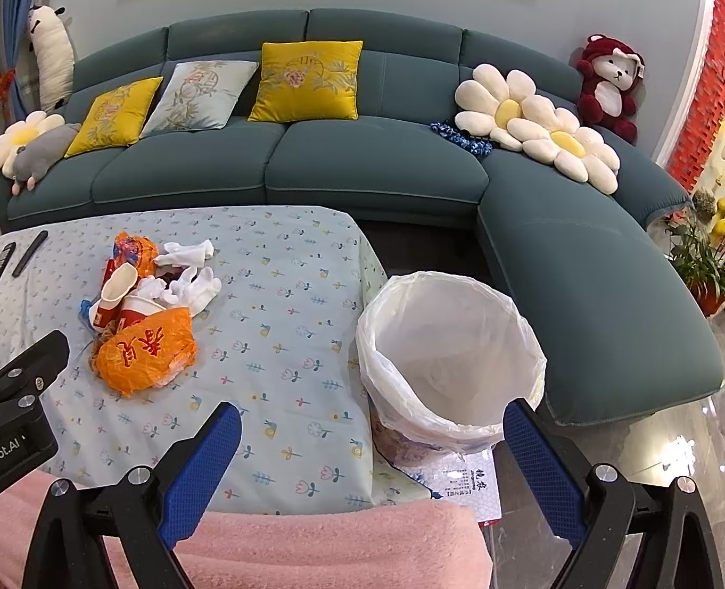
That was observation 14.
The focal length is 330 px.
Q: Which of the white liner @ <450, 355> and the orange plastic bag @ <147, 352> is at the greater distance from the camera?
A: The white liner
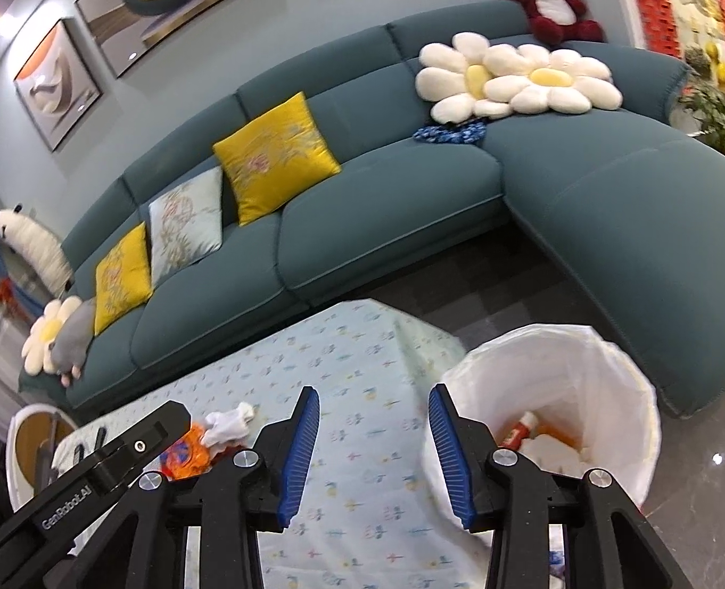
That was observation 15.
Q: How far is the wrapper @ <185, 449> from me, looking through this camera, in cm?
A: ~44.9 centimeters
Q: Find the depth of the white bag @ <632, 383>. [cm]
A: ~26.0 centimeters
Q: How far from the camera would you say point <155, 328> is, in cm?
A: ~102.4 centimeters
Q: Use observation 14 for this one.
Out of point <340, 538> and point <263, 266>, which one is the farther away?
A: Point <263, 266>
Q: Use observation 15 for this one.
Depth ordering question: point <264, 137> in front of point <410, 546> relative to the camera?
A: No
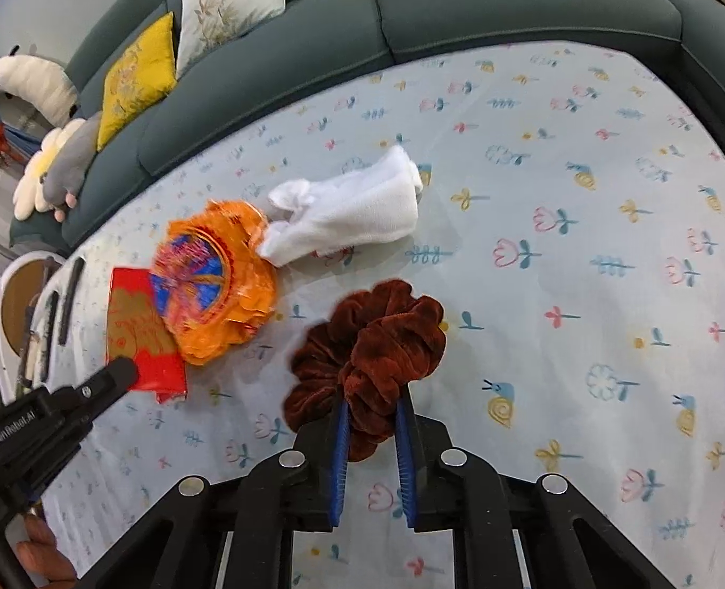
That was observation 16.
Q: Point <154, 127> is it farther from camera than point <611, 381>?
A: Yes
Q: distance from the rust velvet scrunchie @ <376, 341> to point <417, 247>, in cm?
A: ~7.8 centimeters
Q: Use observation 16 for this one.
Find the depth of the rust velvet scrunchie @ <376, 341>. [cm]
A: ~11.4 centimeters
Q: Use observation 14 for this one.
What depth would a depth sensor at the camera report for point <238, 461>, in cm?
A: ~30.2 centimeters
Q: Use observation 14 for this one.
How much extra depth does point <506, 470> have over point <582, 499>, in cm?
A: ~66.2 centimeters
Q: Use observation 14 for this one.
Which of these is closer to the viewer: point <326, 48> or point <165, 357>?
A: Point <165, 357>
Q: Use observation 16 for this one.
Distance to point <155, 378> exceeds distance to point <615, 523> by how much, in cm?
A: ~7.9 centimeters
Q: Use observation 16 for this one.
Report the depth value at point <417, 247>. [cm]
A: ~17.6 centimeters
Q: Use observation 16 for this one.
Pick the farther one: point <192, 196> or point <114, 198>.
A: Point <114, 198>
